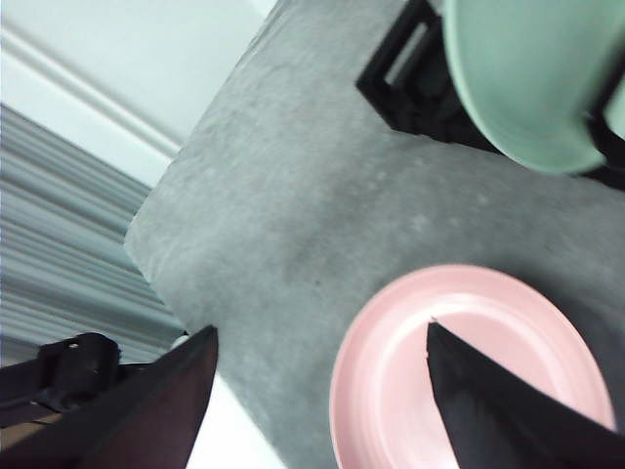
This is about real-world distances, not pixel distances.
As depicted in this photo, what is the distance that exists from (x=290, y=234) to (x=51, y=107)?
1143 millimetres

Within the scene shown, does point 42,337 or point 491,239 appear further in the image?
point 42,337

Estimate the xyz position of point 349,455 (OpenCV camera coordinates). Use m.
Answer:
(0.023, 0.176, 0.350)

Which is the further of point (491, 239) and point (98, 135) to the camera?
point (98, 135)

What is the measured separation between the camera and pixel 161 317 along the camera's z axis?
175.7 cm

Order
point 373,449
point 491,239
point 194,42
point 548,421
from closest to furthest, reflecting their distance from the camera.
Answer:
point 548,421 → point 373,449 → point 491,239 → point 194,42

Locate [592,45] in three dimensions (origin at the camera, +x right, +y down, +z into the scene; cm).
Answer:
(20.2, -13.9, 32.7)

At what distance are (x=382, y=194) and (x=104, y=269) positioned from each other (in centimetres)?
138.2

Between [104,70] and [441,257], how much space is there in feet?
4.287

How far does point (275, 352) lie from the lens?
0.472 meters

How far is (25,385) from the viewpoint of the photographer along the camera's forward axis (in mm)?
456

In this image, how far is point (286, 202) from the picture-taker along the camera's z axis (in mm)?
569

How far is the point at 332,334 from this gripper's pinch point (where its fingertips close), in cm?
32.1

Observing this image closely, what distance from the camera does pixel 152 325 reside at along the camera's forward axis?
5.731ft

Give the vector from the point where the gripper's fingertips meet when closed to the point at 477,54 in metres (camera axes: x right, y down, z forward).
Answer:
(0.100, -0.145, 0.161)

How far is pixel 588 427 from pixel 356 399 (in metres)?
0.318

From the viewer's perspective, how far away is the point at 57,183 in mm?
1384

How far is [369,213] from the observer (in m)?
0.473

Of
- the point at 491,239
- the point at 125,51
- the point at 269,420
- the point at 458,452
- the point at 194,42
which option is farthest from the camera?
the point at 194,42

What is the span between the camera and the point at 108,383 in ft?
1.564

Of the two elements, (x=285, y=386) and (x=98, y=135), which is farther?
(x=98, y=135)

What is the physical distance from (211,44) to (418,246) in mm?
1293

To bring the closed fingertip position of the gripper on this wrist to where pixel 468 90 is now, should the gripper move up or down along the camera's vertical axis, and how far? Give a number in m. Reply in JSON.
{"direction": "up", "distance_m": 0.118}

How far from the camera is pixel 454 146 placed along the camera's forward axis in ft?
1.446

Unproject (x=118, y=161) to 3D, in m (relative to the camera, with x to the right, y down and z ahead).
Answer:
(-0.673, -0.239, 1.477)

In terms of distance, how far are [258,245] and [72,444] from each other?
499mm

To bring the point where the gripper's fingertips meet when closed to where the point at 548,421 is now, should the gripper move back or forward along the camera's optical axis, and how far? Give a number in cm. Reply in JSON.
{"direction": "back", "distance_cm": 4.9}
